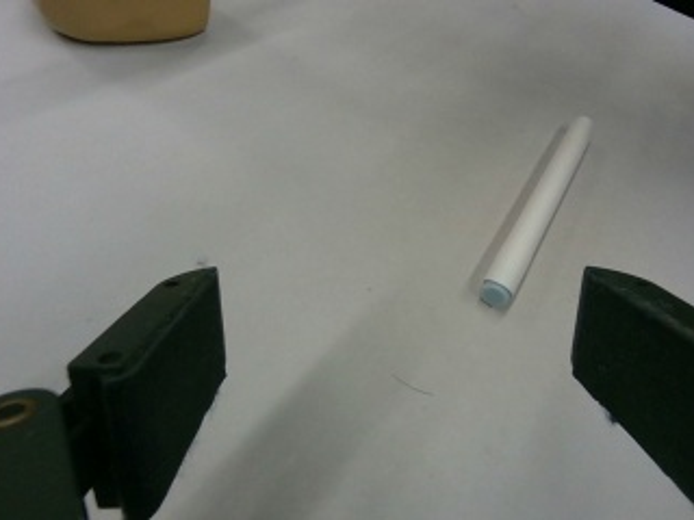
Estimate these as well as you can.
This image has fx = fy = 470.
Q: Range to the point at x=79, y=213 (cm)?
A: 17.0 cm
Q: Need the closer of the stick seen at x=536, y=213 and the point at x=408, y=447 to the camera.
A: The point at x=408, y=447
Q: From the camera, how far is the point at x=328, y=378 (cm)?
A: 15.1 cm
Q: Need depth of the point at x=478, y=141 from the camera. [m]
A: 0.244 m
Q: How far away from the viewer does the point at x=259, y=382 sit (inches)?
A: 5.7 in
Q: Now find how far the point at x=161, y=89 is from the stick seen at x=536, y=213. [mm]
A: 180 mm
